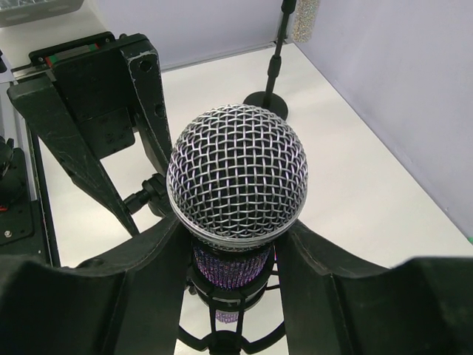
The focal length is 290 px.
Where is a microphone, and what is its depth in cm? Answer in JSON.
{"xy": [239, 171], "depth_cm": 9.5}
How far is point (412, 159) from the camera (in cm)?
64.0
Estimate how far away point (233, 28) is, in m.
0.816
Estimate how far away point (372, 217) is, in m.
0.566
